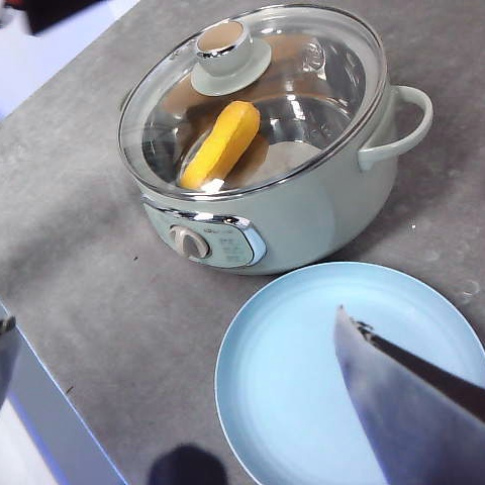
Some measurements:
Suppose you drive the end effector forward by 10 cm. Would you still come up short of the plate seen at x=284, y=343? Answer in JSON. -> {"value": true}
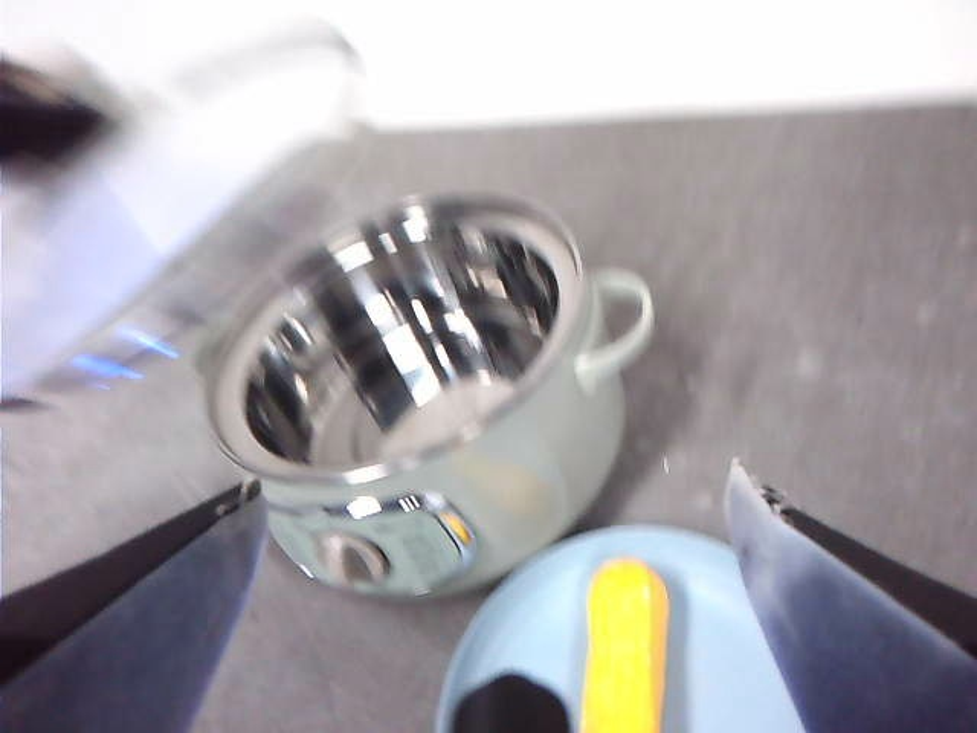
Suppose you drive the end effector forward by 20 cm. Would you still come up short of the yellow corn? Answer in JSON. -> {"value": false}
